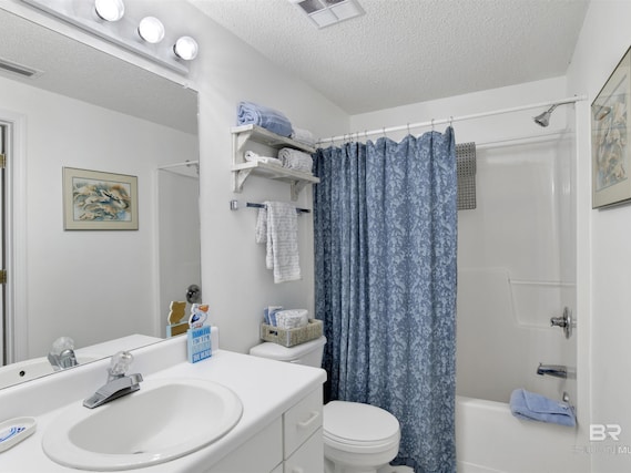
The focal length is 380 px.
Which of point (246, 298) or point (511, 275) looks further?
point (511, 275)

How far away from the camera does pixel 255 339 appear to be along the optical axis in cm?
198

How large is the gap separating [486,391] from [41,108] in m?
3.06

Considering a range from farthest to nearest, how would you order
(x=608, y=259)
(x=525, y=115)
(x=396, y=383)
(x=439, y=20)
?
(x=525, y=115), (x=396, y=383), (x=439, y=20), (x=608, y=259)

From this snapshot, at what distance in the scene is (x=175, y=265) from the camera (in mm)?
1546

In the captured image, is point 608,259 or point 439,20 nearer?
point 608,259

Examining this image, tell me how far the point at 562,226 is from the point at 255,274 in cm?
191

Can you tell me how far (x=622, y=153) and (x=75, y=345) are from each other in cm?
182

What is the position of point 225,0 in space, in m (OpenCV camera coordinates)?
(-0.39, -1.02, 1.62)

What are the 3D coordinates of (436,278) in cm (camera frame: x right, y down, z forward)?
(66, 23, 209)

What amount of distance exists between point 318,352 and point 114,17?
70.3 inches

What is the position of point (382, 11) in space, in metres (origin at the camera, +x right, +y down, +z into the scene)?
(0.30, -1.02, 1.72)

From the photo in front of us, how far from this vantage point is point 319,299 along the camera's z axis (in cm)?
249

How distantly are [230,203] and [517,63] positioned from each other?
187 centimetres

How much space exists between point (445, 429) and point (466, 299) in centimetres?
104

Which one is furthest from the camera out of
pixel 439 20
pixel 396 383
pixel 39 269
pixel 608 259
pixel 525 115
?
pixel 525 115

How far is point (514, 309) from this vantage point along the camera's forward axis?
270 cm

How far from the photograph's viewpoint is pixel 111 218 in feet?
4.30

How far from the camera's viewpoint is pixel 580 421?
6.02ft

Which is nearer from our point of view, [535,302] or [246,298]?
[246,298]

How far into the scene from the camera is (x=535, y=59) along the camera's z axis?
2.21 m

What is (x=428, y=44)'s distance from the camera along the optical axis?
6.60ft

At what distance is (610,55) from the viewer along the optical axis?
4.40ft
